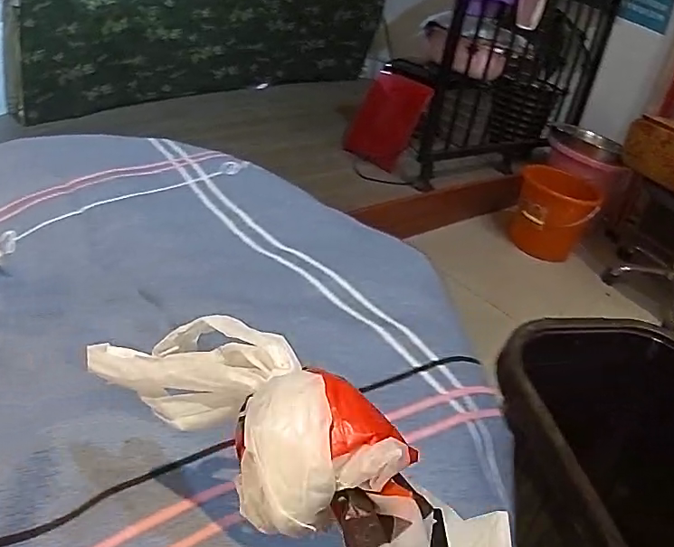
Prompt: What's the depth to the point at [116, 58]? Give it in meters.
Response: Approximately 2.143 meters.

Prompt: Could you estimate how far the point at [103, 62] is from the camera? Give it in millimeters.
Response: About 2117 millimeters from the camera.

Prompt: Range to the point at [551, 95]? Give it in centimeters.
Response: I'd say 212.0 centimeters.

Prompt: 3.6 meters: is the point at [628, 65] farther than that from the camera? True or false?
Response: false

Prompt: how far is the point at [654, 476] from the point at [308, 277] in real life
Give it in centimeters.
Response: Looks like 36.9 centimeters.

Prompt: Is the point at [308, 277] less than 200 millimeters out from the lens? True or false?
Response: false

